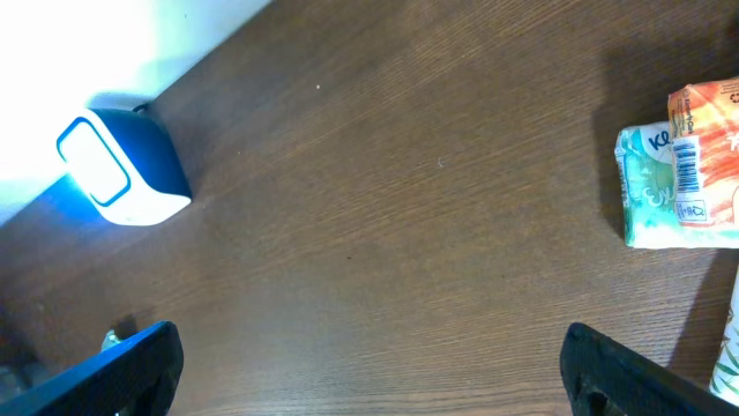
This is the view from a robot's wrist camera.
<question>Taking image rows numbered from the bottom, is the row of the green packet near (655, 231) minus the row of the orange packet near (704, 104) positive or negative?</question>
<answer>negative</answer>
<question>If the picture loses rows of pixels from its bottom, does the green packet near (655, 231) outlast the orange packet near (704, 104)?</question>
<answer>no</answer>
<question>Sideways bump of the green packet near (655, 231) with the gripper: leading edge is right or left, camera view?</question>
<answer>right</answer>
<question>Which side of the frame should the arm head for if it wants to touch the orange packet near (704, 104): right or left?</question>
<answer>right</answer>
